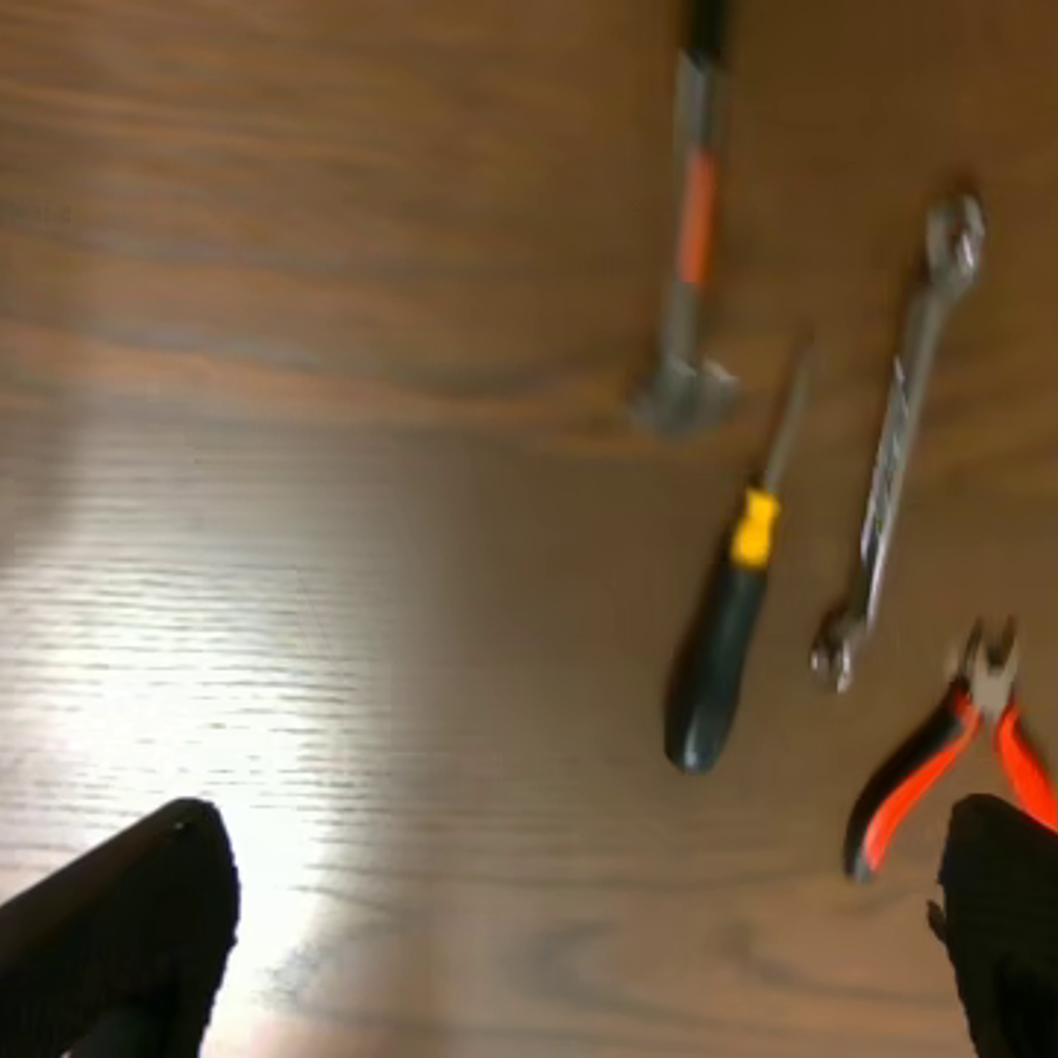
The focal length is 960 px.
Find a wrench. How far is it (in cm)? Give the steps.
Location: (953, 221)
Opposite edges: (835, 690), (966, 196)
Span in pixels = √((966 − 835)² + (690 − 196)²) = 511 px
True span ≈ 17.3 cm
Distance from the camera = focal length × true span / span in pixels = 960 × 17.3 / 511 = 32.5 cm
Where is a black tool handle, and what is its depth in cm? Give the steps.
Location: (706, 680)
Opposite edges: (686, 771), (736, 562)
Span in pixels = √((736 − 686)² + (771 − 562)²) = 215 px
True span ≈ 7.5 cm
Distance from the camera = focal length × true span / span in pixels = 960 × 7.5 / 215 = 33.5 cm
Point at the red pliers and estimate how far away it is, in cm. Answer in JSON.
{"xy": [980, 695], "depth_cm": 34.9}
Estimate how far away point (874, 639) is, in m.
0.34
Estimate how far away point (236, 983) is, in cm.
34.7
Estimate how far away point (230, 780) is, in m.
0.32
